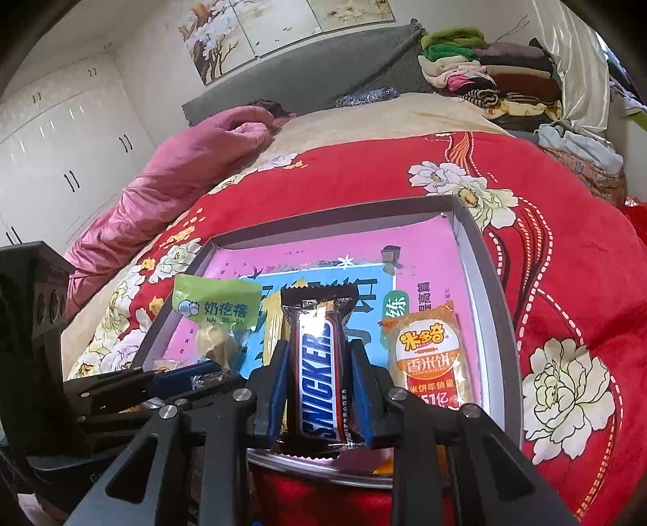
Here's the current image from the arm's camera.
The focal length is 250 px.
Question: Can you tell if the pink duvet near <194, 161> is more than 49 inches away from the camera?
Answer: nope

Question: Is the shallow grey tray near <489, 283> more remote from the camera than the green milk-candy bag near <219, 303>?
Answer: nope

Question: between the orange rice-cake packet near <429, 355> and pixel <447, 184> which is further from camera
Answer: pixel <447, 184>

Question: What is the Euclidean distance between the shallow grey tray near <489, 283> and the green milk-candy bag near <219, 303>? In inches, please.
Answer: 8.0

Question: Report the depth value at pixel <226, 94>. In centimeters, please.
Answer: 158.2

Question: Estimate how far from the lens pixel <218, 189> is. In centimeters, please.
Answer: 59.6

